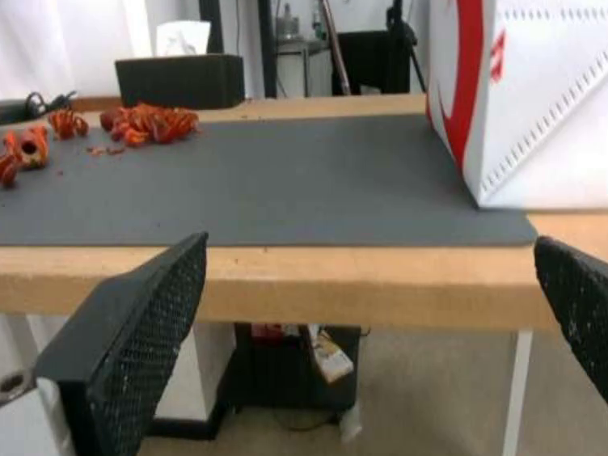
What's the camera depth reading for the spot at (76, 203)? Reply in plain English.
That's 0.355 m.
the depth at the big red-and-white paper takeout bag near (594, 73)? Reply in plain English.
It's about 0.219 m away.
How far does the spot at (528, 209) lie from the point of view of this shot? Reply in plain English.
Around 0.249 m.
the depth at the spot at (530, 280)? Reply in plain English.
About 0.182 m from the camera.
